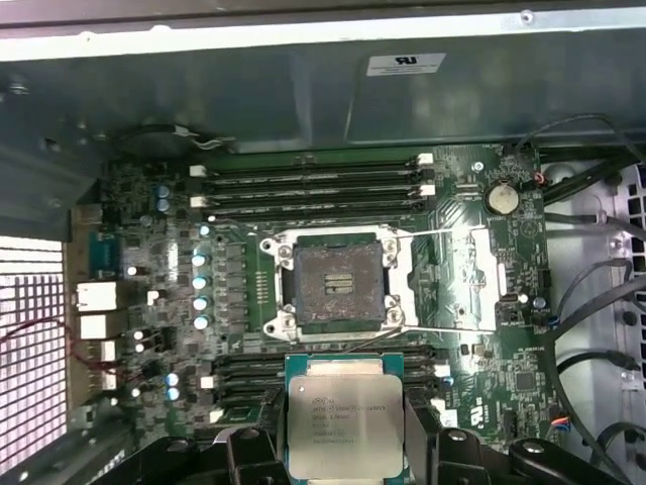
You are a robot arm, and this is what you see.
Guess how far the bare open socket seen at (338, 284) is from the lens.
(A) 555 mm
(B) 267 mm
(B) 267 mm

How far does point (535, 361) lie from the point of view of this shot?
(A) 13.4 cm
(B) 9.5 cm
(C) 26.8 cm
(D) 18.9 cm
(C) 26.8 cm

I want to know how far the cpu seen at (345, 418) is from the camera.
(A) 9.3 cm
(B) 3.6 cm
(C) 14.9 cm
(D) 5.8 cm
(C) 14.9 cm

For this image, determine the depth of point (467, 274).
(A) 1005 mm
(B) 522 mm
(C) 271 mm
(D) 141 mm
(C) 271 mm

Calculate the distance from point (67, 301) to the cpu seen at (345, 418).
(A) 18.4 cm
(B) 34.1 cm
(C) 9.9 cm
(A) 18.4 cm

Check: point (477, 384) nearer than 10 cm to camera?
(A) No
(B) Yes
(A) No

